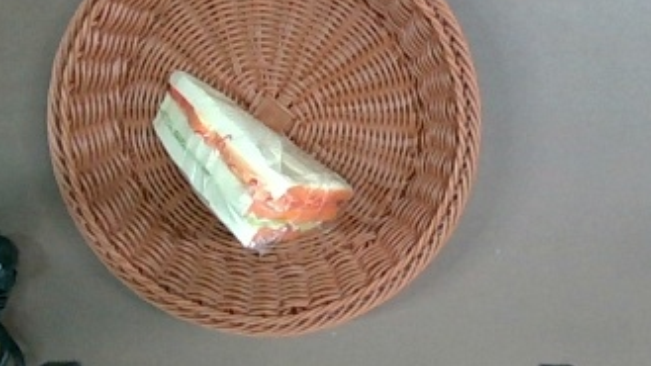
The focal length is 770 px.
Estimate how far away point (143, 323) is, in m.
0.587
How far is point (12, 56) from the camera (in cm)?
56.3
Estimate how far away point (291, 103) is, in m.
0.551
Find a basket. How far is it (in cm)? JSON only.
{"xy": [285, 6], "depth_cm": 54.5}
